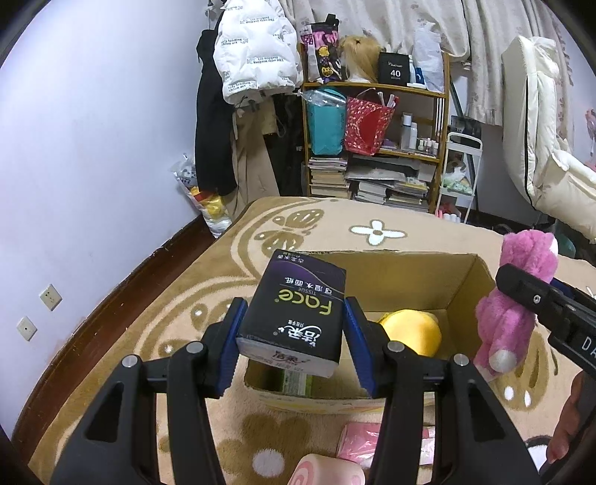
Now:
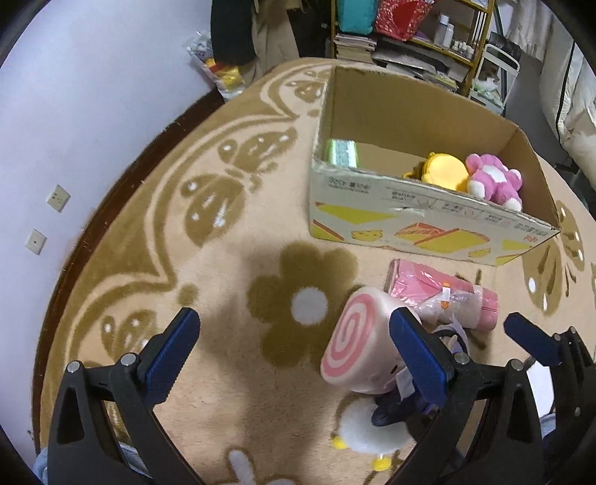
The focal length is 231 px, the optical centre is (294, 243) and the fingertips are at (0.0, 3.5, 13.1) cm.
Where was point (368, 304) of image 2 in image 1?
[309, 470]
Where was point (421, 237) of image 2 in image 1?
[362, 410]
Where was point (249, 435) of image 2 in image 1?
out of view
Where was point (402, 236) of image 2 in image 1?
[345, 411]
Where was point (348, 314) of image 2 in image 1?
[296, 475]
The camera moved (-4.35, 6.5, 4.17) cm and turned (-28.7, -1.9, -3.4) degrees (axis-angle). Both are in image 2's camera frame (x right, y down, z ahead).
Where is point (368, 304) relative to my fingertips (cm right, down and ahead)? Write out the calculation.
In image 1: (309, 470)
Lens distortion: too large to triangulate
Estimated depth ≈ 15.2 cm
Right of the camera ≈ 5.2 cm
Down from the camera ≈ 4.3 cm
Offset = (right, down, depth) - fingertips = (5.2, 4.3, 15.2) - (0.0, 3.5, 13.1) = (5.2, 0.8, 2.1) cm
Would the fingertips close on that exact spot? no
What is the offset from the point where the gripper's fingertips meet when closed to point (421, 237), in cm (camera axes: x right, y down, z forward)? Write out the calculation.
In image 1: (362, 410)
Lens distortion: significant, but it mostly cancels in the depth
Corrected for the turn = (362, 410) rotated by (28.7, 1.9, 3.4) degrees = (352, 276)
Parallax in x = 352 - 421 = -69 px
Pixels from centre = 352 - 294 = 58 px
Depth = (focal length × move right - pixels from centre × move ahead) / parallax = (231 × (-4.35) - 58 × 4.17) / (-69) = (-1004.85 - 241.86) / (-69) = -1246.71 / (-69) = 18.1 cm
Right of the camera ≈ 11.2 cm
Down from the camera ≈ -0.5 cm
Offset = (right, down, depth) - fingertips = (11.2, -0.5, 18.1) - (0.0, 3.5, 13.1) = (11.2, -4.0, 5.0) cm
Would the fingertips close on that exact spot? no
